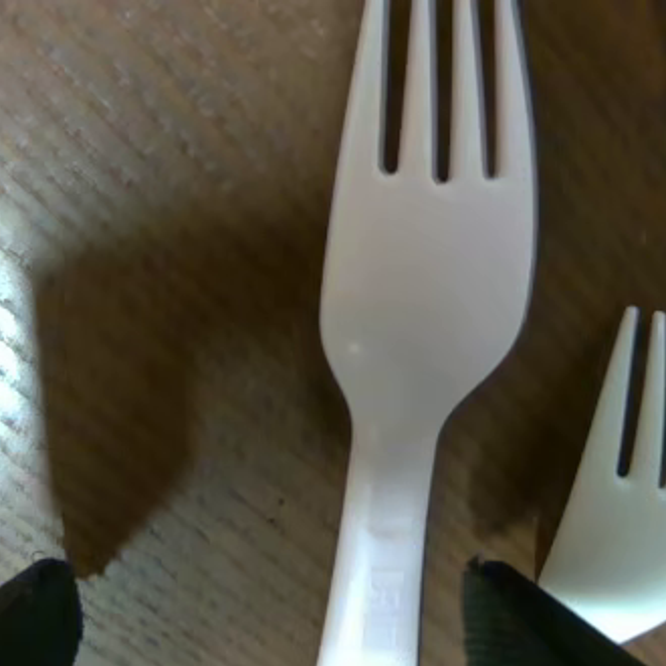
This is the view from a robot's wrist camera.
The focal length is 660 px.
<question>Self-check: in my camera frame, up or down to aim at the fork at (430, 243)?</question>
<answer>Up, as the camera sees it.</answer>
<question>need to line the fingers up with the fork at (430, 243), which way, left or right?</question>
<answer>Right, I think.</answer>
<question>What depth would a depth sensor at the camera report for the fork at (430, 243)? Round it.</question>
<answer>3 inches, roughly.</answer>
